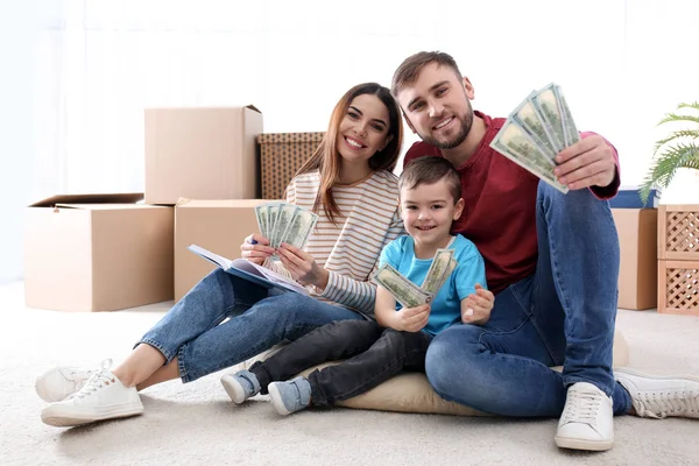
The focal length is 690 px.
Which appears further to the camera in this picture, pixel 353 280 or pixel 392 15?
pixel 392 15

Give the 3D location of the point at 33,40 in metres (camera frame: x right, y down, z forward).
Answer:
(-1.87, -1.14, 4.10)

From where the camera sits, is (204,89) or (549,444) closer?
(549,444)

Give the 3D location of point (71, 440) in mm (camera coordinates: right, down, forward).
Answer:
(-545, 408, 1361)

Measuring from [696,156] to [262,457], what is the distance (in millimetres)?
2619

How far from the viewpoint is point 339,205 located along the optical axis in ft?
6.32

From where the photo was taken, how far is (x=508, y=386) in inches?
53.7

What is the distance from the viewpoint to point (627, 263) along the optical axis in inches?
123

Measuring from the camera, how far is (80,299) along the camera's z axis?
300 cm

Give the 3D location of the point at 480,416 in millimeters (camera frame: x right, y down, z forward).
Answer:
(281, 394, 1489)

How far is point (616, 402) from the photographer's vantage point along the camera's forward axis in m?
1.43

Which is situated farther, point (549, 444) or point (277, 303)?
point (277, 303)

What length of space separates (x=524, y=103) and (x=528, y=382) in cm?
55

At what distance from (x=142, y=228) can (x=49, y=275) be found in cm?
45

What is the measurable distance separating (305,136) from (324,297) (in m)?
1.53

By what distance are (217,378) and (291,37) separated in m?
2.76

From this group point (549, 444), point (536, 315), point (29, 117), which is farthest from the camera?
point (29, 117)

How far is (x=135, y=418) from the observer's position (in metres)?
1.49

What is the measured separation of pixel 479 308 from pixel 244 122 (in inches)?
79.9

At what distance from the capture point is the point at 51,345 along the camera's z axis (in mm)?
2322

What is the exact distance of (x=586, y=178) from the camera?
4.18ft

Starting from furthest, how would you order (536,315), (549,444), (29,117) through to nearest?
(29,117)
(536,315)
(549,444)

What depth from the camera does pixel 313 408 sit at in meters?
1.55
